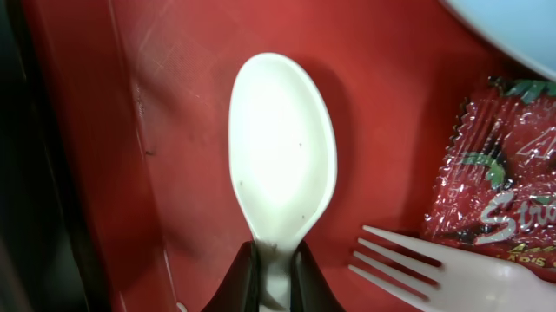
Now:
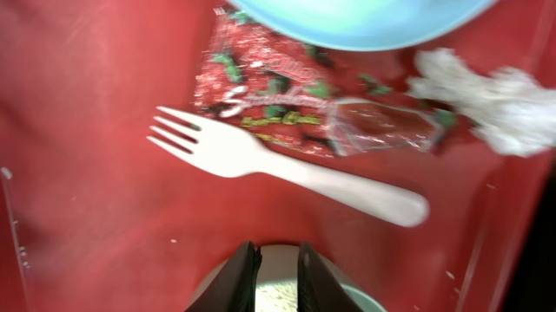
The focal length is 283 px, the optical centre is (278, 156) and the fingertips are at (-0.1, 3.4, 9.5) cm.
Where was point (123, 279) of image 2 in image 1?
out of view
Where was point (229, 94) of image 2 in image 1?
[490, 208]
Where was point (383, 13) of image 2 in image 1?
out of view
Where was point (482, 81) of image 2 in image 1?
out of view
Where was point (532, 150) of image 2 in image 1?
out of view
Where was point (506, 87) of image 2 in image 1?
out of view
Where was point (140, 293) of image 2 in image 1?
out of view
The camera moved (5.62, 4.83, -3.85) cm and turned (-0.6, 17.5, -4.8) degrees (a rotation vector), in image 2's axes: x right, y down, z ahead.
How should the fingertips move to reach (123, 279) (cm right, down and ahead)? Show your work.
Same point in image 1: out of view, so can't triangulate
Estimated depth ≈ 15.2 cm
Right of the camera = (x - centre x) * depth / focal length = (123 - 278) * 15.2 / 283 = -8.3 cm
Down from the camera = (y - centre y) * depth / focal length = (279 - 156) * 15.2 / 283 = 6.6 cm
Offset = (right, down, depth) - fingertips = (-8.3, 6.6, 15.2) - (-0.1, 3.4, 9.5) = (-8.2, 3.2, 5.7) cm
Between the fingers? no
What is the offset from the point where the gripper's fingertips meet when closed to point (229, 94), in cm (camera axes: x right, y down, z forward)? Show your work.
Same point in image 1: (490, 208)
Lens distortion: small
With the camera's turn undone = (490, 208) rotated by (0.6, -17.5, 4.8) degrees = (373, 209)
Shift in x = 373 - 229 = 144 px
Pixels from centre = 373 - 278 = 95 px
Depth = (focal length * move right - pixels from centre * move ahead) / shift = (283 * 5.62 - 95 * (-3.85)) / 144 = (1590.46 - (-365.75)) / 144 = 1956.21 / 144 = 13.6 cm
Right of the camera = (x - centre x) * depth / focal length = (229 - 278) * 13.6 / 283 = -2.4 cm
Down from the camera = (y - centre y) * depth / focal length = (94 - 156) * 13.6 / 283 = -3.0 cm
Offset = (right, down, depth) - fingertips = (-2.4, -3.0, 13.6) - (-0.1, 3.4, 9.5) = (-2.3, -6.4, 4.1) cm
Between the fingers? no
